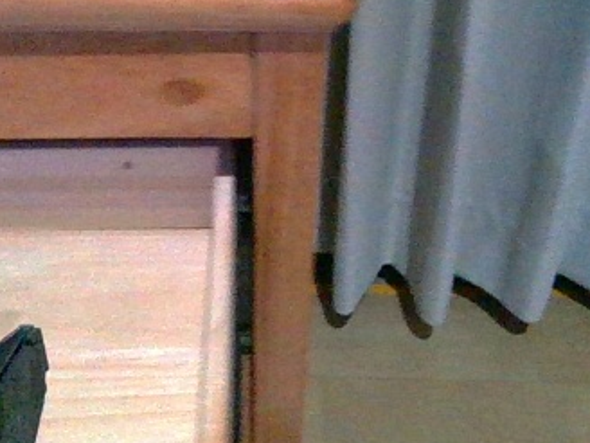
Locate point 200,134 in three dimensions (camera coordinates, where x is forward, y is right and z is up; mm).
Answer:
(408, -54, 50)

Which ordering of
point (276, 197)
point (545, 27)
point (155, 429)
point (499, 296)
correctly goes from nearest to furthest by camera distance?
point (155, 429)
point (276, 197)
point (545, 27)
point (499, 296)

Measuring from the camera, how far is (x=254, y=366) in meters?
0.517

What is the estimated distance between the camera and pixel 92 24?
351 mm

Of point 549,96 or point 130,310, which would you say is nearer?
point 130,310

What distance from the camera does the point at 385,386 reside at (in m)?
0.830

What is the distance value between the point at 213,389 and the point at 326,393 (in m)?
0.487

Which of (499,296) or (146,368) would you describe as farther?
(499,296)

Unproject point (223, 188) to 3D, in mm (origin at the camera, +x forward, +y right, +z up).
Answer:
(437, -43, 21)

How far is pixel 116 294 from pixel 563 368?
60.9 centimetres

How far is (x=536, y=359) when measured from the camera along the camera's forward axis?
2.847 feet

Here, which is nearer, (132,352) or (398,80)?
(132,352)

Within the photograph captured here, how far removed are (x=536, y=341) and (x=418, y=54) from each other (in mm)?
386

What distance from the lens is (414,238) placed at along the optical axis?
89.1 centimetres

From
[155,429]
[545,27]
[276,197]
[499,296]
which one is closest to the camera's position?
[155,429]

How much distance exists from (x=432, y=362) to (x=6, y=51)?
639mm

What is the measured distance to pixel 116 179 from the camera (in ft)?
1.477

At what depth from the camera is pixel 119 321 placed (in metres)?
0.417

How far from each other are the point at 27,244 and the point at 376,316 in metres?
0.548

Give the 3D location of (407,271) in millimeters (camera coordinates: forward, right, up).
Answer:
(917, 142, -62)

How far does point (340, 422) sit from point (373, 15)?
1.410 feet

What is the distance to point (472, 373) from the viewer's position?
2.782 ft

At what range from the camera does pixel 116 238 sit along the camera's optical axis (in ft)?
1.572
